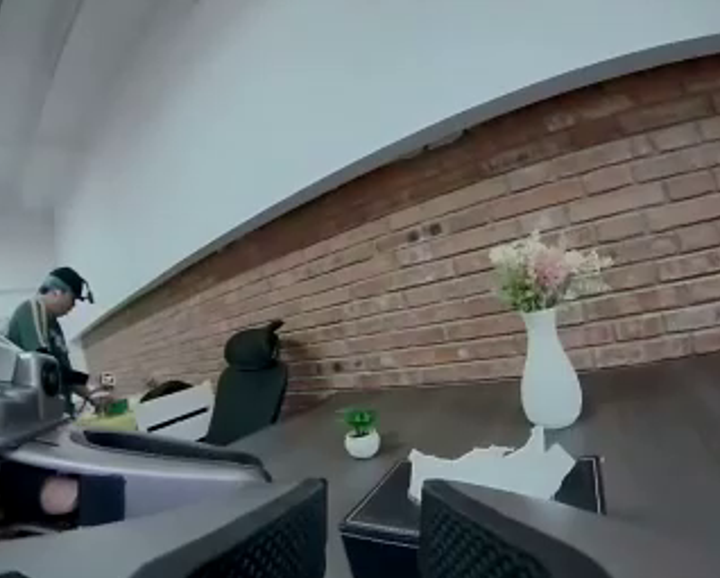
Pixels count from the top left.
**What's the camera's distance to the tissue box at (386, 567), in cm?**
~22.5 cm

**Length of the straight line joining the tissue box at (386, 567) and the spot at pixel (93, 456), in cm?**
~23.6 cm

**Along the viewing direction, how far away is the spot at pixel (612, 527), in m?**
~0.060 m

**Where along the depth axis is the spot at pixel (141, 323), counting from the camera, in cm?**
~209.2 cm

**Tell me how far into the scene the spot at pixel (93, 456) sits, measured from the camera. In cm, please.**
~10.5 cm

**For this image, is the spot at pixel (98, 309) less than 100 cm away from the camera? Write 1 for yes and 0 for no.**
0

